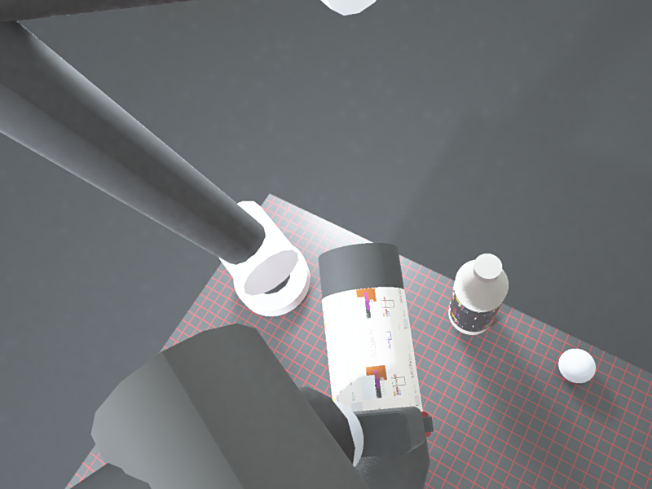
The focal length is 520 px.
Depth estimate for the bottle at pixel <477, 294>, please. [m]
0.599 metres
Is the camera closer to the point at <143, 13> than to the point at <279, 262>? Write 1 for yes and 0 for no.
0
distance from camera to the point at <197, 310>? [m]
0.796 metres
Say which is more distant from the camera: the ball at pixel <577, 366> or the point at <339, 383>.
The ball at pixel <577, 366>
How far is the ball at pixel <577, 366> located from the bottle at pixel <477, 294>? [m]
0.172 metres
In this picture, how far from the camera is the point at <309, 288>? [m]
0.785 metres
how far away is the point at <574, 354> from the point at <339, 383>
[m]
0.373 metres
distance from camera to the point at <288, 245>? [m]
0.653 metres
